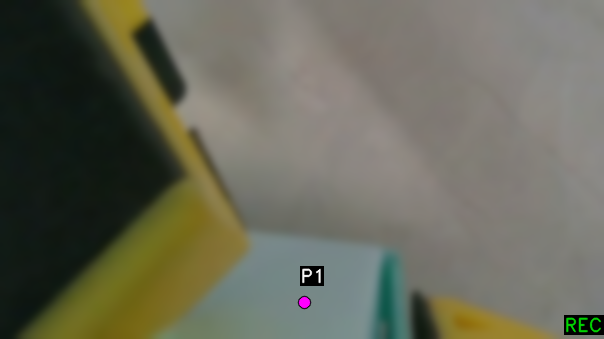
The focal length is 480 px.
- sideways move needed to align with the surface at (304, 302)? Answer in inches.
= left by 0.5
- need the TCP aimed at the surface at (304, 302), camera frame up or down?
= up
